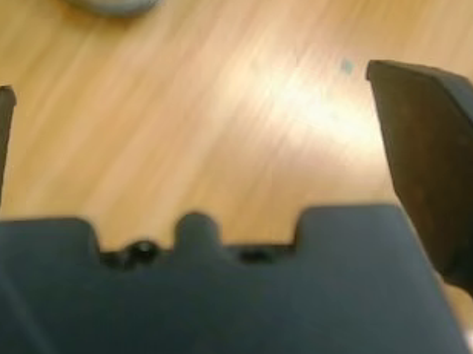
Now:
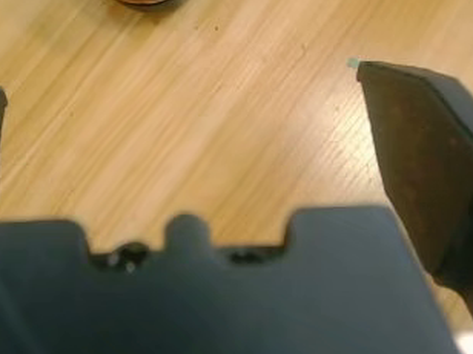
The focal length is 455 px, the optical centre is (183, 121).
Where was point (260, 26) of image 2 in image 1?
[246, 28]
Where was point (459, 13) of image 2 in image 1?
[444, 7]
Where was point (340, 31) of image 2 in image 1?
[331, 31]
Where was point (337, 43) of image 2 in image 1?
[329, 44]
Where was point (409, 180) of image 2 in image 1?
on the gripper
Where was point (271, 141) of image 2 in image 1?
[271, 160]
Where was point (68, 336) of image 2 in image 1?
on the gripper
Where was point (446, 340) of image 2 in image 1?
on the gripper
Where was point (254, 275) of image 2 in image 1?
on the gripper
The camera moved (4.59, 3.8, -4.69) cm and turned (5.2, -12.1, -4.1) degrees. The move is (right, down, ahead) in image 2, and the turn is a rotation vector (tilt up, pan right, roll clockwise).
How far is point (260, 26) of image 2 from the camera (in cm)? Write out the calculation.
In image 1: (246, 28)
Lens distortion: small
Corrected for the turn = (246, 28) rotated by (-5.2, 12.1, 4.1) degrees = (352, 75)
Parallax in x = 352 − 260 = 92 px
Pixels from centre = 352 − 183 = 169 px
Depth = (focal length × move right − pixels from centre × move ahead) / parallax = (455 × 4.59 − 169 × (-4.69)) / 92 = (2088.45 − (-792.61)) / 92 = 2881.06 / 92 = 31.3 cm
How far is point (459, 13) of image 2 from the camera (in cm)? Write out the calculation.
In image 1: (444, 7)
Lens distortion: small
Corrected for the turn = (444, 7) rotated by (-5.2, 12.1, 4.1) degrees = (593, 60)
Parallax in x = 593 − 459 = 134 px
Pixels from centre = 593 − 183 = 410 px
Depth = (focal length × move right − pixels from centre × move ahead) / parallax = (455 × 4.59 − 410 × (-4.69)) / 134 = (2088.45 − (-1922.9)) / 134 = 4011.35 / 134 = 29.9 cm
